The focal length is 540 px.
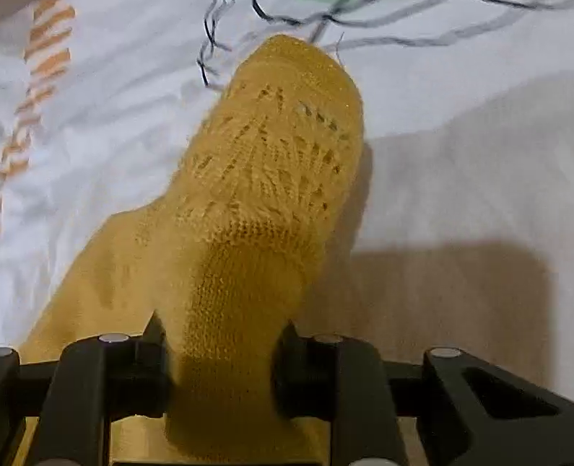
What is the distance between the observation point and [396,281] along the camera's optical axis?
7.25 inches

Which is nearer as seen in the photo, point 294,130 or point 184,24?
point 294,130

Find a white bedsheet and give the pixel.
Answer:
(536, 166)

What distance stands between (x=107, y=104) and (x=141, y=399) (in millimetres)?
353

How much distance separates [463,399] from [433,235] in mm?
112

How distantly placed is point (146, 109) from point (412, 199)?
0.237 m

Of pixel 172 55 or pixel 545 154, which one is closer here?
pixel 545 154

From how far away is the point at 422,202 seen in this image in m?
0.192

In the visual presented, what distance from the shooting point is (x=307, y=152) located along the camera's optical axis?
133 mm

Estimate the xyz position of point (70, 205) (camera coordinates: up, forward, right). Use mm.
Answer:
(19, 362, -153)

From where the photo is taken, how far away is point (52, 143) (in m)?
0.432

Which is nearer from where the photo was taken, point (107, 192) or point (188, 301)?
point (188, 301)

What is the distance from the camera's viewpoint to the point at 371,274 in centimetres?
19.2

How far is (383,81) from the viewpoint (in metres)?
0.229

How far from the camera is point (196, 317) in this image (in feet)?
0.348

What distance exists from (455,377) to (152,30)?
422mm

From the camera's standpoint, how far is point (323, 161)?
13.4 cm

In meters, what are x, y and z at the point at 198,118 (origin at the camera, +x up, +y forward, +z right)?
(0.069, 0.318, -0.053)
